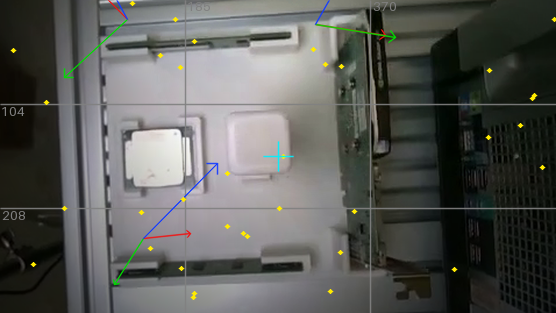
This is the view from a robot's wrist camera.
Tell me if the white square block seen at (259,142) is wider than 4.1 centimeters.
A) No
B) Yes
A) No
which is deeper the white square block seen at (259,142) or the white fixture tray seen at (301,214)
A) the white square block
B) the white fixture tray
B) the white fixture tray
